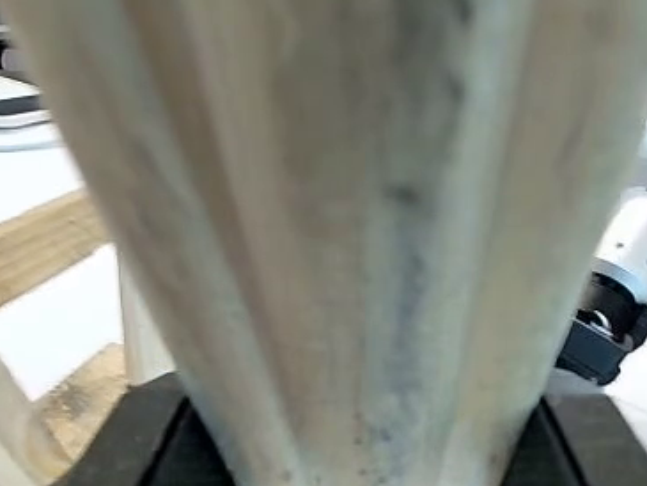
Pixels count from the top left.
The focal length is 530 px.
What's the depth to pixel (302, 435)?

0.066 m

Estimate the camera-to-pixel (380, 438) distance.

0.064 m

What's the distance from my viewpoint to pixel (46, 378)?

0.334 m

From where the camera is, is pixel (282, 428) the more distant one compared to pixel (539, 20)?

yep

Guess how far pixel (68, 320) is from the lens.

0.383 m

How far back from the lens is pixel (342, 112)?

0.044 m

